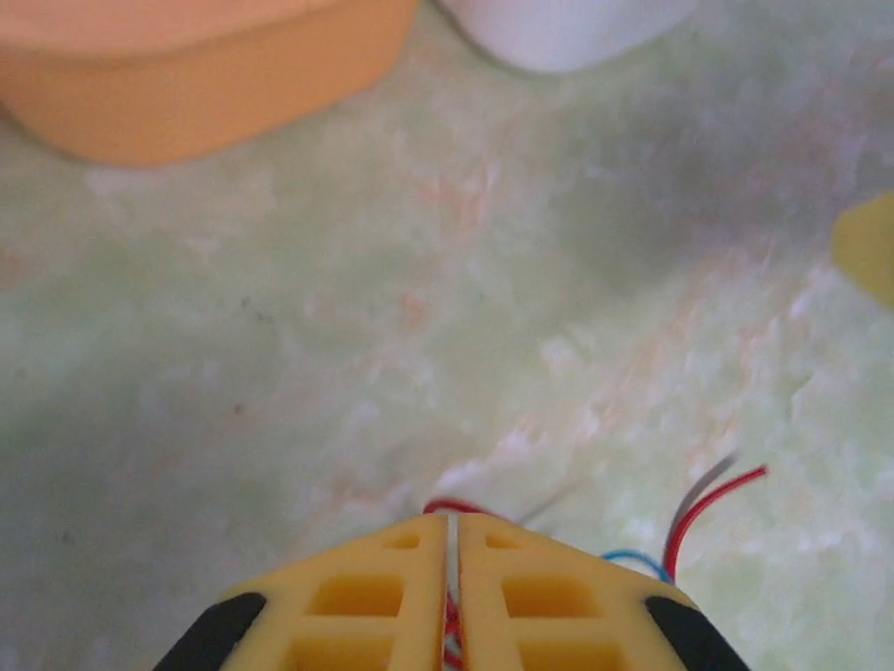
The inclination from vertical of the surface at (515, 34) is 8°.
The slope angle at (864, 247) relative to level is 63°.
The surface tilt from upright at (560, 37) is 9°.
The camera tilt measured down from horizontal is 65°.
